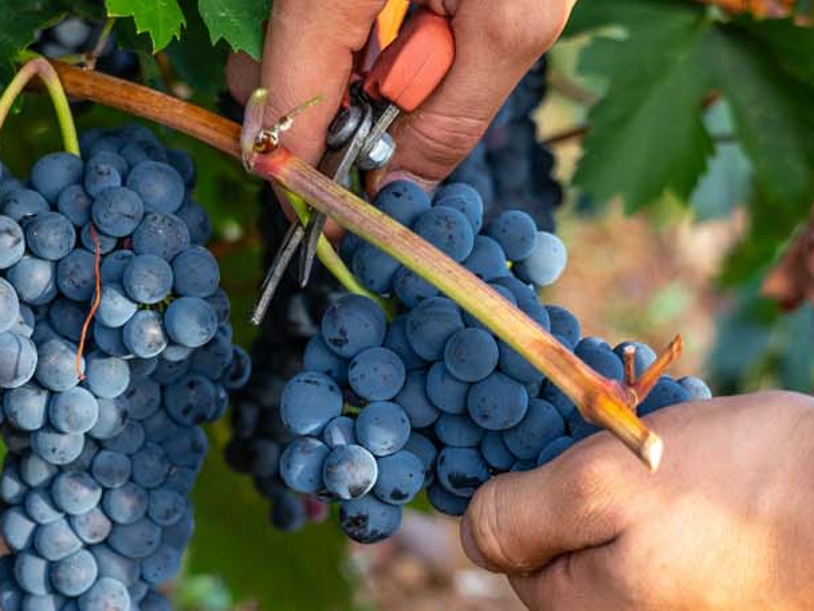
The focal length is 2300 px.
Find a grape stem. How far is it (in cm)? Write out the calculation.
Location: (388, 242)
Edge pixels: (62, 63), (663, 442)
Span in the image = sqrt((663 - 62)^2 + (442 - 63)^2) = 711 px
Physical span: about 19.1 cm
Distance from the camera = focal length * physical span / span in the image = 2300 * 19.1 / 711 = 61.8 cm
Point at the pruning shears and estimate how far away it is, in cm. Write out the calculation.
Location: (366, 122)
Edge pixels: (252, 317), (432, 12)
Span in the image = sqrt((432 - 252)^2 + (317 - 12)^2) = 354 px
Physical span: about 10.2 cm
Distance from the camera = focal length * physical span / span in the image = 2300 * 10.2 / 354 = 66.3 cm
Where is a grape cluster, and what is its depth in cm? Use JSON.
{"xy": [99, 430], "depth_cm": 68.1}
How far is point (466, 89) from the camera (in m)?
0.67
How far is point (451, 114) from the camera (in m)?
0.68
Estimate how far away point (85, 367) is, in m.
0.67
